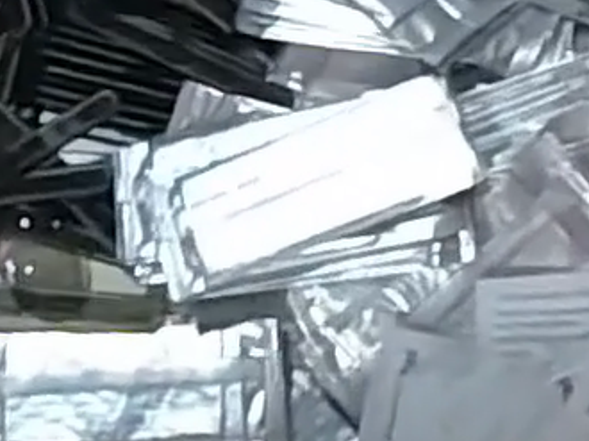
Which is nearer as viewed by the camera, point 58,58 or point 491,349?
point 491,349

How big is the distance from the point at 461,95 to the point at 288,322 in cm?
10.9

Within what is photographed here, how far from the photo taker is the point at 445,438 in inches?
16.43

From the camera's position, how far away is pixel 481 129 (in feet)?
1.43

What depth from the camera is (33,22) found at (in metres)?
0.47

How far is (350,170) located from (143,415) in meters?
0.12

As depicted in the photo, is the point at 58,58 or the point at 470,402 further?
the point at 58,58

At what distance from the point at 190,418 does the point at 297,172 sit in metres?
0.10

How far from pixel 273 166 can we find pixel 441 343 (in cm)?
9.1

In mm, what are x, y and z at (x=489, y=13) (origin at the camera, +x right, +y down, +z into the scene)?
(74, -78, 439)

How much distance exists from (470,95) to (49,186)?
6.66 inches

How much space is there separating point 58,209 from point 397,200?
0.450ft

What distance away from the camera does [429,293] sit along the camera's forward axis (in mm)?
430

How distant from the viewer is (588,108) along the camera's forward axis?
42.6cm

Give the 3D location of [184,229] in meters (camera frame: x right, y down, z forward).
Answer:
(-0.042, 0.003, 0.448)

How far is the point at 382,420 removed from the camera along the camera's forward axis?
43.1 centimetres

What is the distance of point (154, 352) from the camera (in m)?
0.45

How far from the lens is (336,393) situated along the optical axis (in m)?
0.44

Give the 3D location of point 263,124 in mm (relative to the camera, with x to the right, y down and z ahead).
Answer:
(-12, -38, 454)

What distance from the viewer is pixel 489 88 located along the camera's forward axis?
1.449 feet
